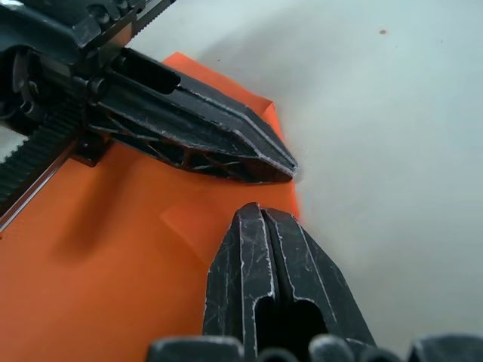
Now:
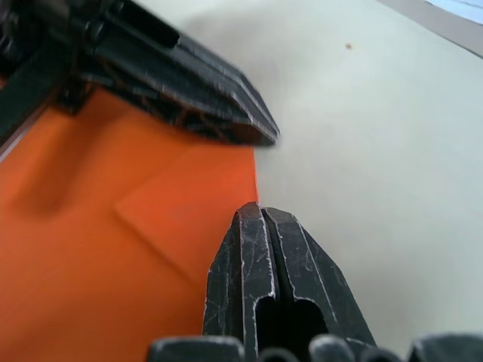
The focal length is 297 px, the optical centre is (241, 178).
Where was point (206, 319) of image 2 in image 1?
on the gripper
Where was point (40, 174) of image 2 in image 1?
[70, 222]
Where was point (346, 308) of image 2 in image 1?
on the gripper
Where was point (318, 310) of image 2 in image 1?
on the gripper
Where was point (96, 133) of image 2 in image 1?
[118, 176]
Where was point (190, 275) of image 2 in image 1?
hidden
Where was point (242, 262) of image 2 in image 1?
on the gripper
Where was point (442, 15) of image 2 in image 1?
out of view
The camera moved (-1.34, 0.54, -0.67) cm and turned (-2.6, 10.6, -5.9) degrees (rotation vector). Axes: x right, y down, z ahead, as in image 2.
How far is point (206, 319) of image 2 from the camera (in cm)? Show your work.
In image 1: it moves with the camera, so can't triangulate
Depth ~ 5.8 cm
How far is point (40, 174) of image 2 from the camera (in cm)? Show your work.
In image 1: (70, 222)
Lens distortion: small
Corrected for the turn = (70, 222) rotated by (2.6, -10.6, 5.9) degrees = (-15, 190)
Shift in x = -15 - 40 = -55 px
Pixels from centre = -15 - 241 = -256 px
Depth = (focal length * move right - pixels from centre * move ahead) / shift = (297 * (-1.34) - (-256) * (-0.67)) / (-55) = (-397.98 - 171.52) / (-55) = -569.5 / (-55) = 10.4 cm
